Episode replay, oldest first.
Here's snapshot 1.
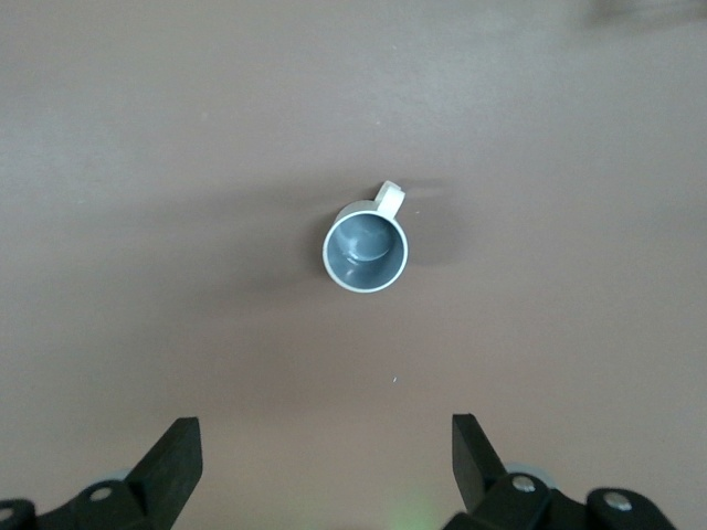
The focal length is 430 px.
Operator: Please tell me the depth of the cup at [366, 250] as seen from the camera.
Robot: The cup at [366, 250] sits about 20.0 inches away.
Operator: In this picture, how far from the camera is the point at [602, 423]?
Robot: That's 23.0 inches.
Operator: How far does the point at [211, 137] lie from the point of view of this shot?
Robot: 19.3 inches, roughly.
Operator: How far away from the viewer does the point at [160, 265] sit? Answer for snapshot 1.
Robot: I'd estimate 21.1 inches.
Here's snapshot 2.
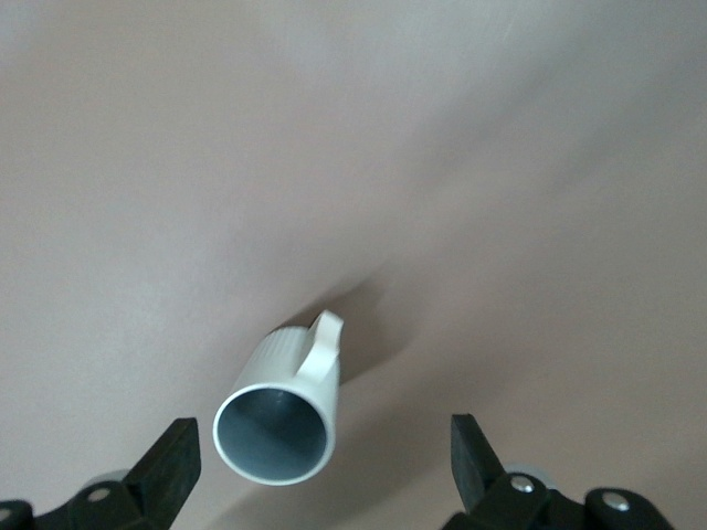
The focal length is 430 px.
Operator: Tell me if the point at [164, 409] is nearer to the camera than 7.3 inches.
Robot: no
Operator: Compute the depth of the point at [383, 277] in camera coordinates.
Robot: The point at [383, 277] sits about 14.0 inches away.
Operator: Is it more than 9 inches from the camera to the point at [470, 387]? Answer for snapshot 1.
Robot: yes
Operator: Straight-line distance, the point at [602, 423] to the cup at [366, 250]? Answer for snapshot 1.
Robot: It's about 16.2 inches.
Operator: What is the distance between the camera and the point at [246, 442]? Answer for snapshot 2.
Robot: Roughly 11.3 inches from the viewpoint.
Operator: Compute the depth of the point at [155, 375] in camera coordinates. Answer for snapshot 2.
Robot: Somewhere near 15.0 inches.
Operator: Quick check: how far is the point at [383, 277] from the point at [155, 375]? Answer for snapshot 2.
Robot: It's about 8.8 inches.
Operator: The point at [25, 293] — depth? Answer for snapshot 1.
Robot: 21.7 inches.
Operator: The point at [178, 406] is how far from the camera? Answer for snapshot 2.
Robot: About 15.2 inches.
